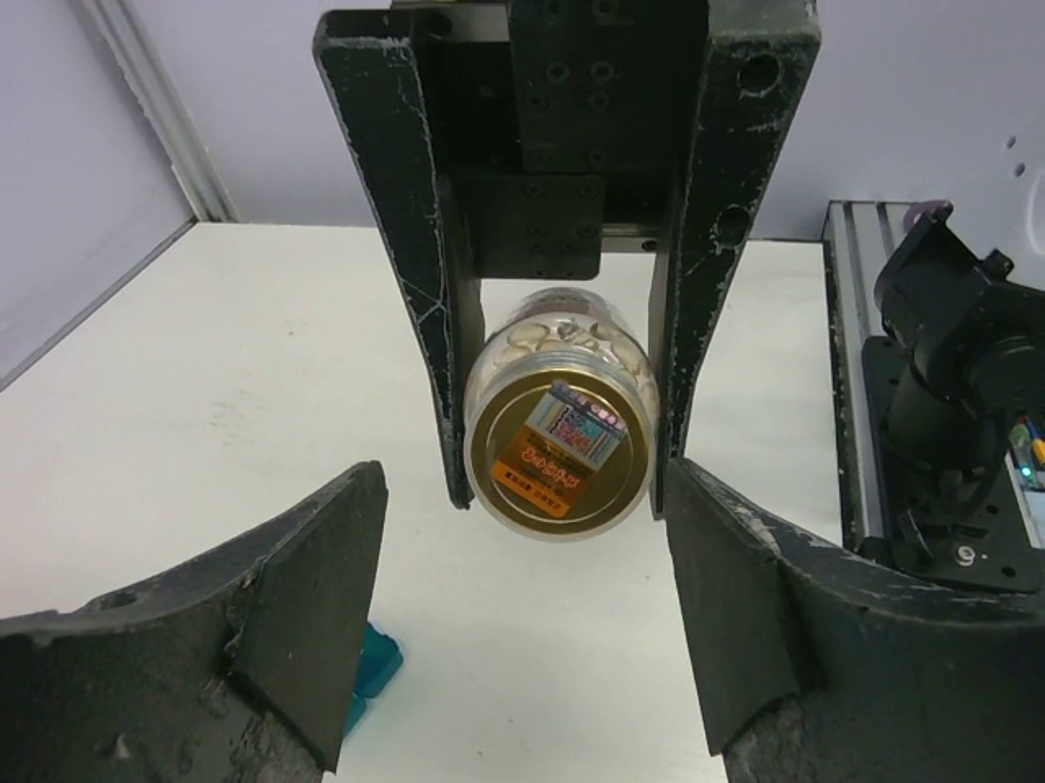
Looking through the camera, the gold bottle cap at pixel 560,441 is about 12.8 cm away.
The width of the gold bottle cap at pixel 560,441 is 3.8 cm.
